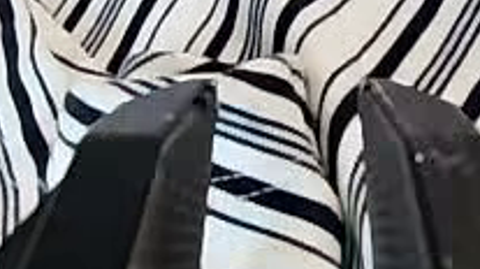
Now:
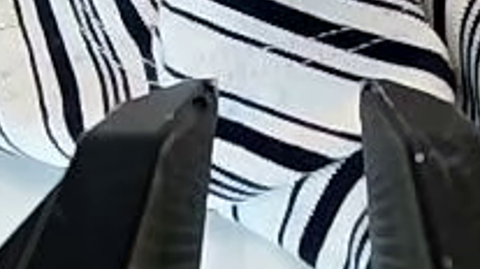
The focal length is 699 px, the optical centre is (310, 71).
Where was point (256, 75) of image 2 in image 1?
hidden
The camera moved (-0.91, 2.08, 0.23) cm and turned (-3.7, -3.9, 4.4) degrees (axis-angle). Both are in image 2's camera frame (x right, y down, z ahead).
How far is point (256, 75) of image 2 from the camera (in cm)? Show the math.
Same point in image 1: hidden, so can't triangulate
Depth by eye ≈ 12.0 cm
